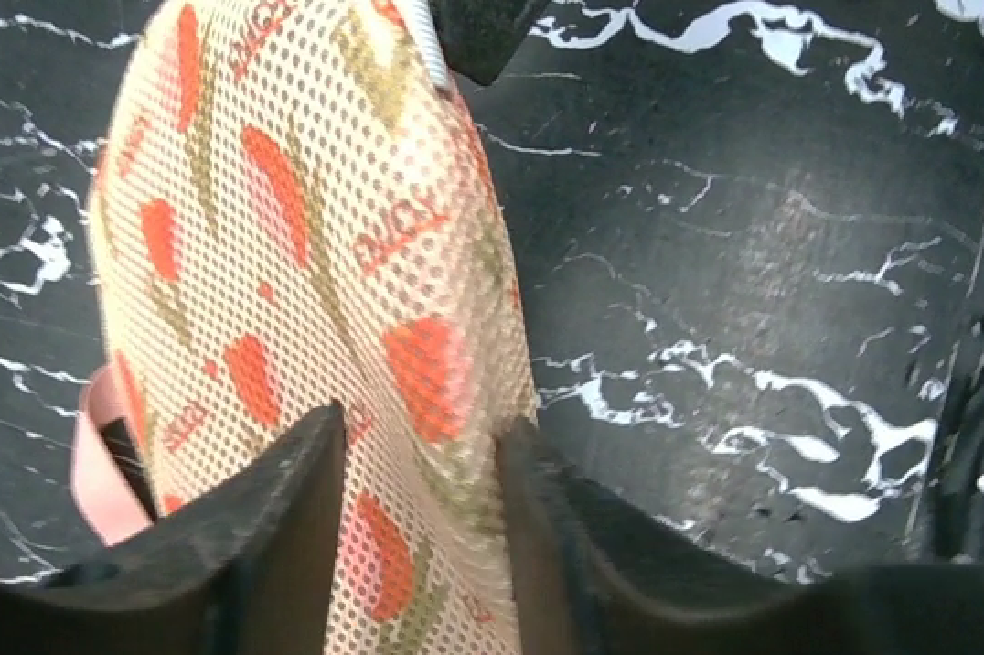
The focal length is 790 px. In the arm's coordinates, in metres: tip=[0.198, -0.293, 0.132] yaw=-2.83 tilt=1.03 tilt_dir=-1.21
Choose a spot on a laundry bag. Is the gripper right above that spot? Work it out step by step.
Laundry bag: pixel (310, 220)
Going straight down, the gripper lands at: (419, 436)
Error right in the image ≈ -0.020 m
Error up in the image ≈ 0.041 m
Image right, in the arm's axes = (cos(yaw), sin(yaw)) = (cos(-2.83), sin(-2.83)) = (-0.952, -0.307)
Image up, in the arm's axes = (-sin(yaw), cos(yaw)) = (0.307, -0.952)
Move = error right · image right + error up · image up = -0.020 · (-0.952, -0.307) + 0.041 · (0.307, -0.952) = (0.032, -0.033) m
New position = tip + move = (0.198, -0.293) + (0.032, -0.033) = (0.230, -0.326) m
Length of the move = √(0.032² + (-0.033)²) = 0.046 m
Lined up (within 0.02 m)? 0.046 ≥ 0.02, so no
